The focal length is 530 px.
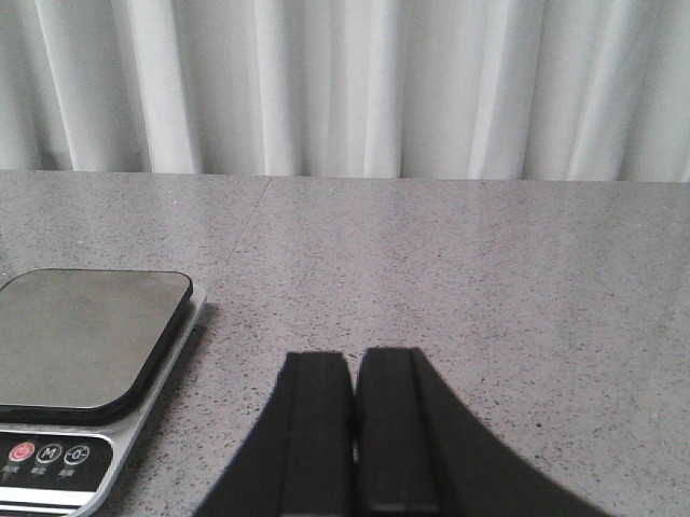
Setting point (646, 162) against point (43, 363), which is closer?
point (43, 363)

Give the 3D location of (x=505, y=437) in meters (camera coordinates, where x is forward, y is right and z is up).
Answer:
(0.313, 0.096, -0.112)

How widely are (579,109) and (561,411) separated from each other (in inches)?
17.90

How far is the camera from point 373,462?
0.255 ft

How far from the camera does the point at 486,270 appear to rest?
0.481 metres

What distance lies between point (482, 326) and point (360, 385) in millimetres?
329

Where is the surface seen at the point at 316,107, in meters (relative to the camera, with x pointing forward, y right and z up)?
(0.683, -0.032, 0.179)

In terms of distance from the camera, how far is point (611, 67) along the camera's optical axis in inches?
24.46

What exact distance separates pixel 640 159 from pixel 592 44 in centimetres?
17.0

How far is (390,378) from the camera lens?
0.098 meters

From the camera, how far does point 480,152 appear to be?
26.88 inches

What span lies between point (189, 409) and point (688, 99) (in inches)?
26.14

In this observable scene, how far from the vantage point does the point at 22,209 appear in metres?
0.602

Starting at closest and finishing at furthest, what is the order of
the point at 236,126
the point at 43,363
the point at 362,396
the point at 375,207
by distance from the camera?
the point at 362,396
the point at 43,363
the point at 375,207
the point at 236,126

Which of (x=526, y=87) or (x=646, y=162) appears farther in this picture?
(x=646, y=162)

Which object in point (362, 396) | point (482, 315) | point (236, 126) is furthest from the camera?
point (236, 126)

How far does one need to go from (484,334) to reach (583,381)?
0.073 m

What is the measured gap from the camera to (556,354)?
0.379m

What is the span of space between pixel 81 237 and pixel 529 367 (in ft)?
1.439

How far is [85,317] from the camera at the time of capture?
357 mm

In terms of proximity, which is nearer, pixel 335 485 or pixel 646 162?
pixel 335 485

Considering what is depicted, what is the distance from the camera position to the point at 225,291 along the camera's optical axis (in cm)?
45.2

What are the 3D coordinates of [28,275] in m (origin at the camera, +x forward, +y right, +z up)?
(0.404, -0.236, -0.022)
